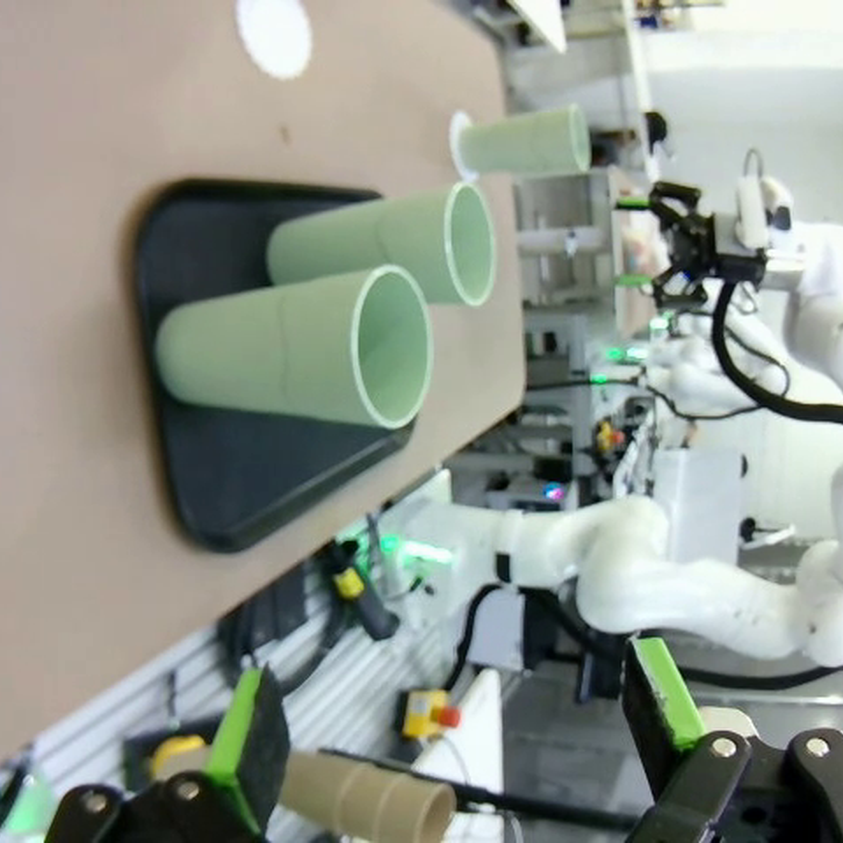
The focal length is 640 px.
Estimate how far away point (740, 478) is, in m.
2.312
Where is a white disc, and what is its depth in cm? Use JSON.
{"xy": [274, 27], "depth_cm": 45.2}
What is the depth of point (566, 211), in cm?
389.9
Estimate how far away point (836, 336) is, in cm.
59.1
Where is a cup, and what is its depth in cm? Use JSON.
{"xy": [336, 346], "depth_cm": 30.6}
